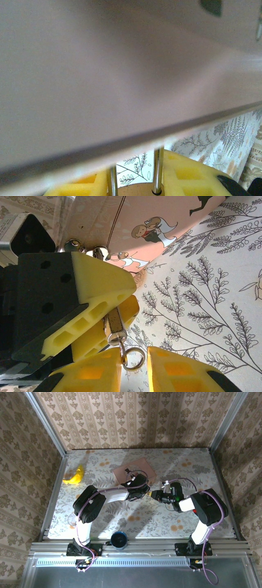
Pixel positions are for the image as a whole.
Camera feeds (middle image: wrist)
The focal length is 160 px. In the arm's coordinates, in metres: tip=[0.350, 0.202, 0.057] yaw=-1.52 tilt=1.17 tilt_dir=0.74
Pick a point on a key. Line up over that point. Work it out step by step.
Key: at (115, 326)
Spot straight below the gripper: (134, 354)
Gap right in the picture ≈ 0.000 m
Gap up in the picture ≈ 0.016 m
Picture right, in the arm's axes = (cos(yaw), sin(yaw)) = (cos(-1.52), sin(-1.52)) = (0.051, -0.999)
Picture up, in the arm's axes = (-sin(yaw), cos(yaw)) = (0.999, 0.051)
Move = gap right · picture right + gap up · picture up = 0.000 · (0.051, -0.999) + 0.016 · (0.999, 0.051) = (0.016, 0.001) m
Goal = tip + move = (0.350, 0.202) + (0.016, 0.001) = (0.366, 0.203) m
Distance to move = √(0.016² + 0.001²) = 0.016 m
Already lined up (within 0.02 m)? 0.016 < 0.02, so yes
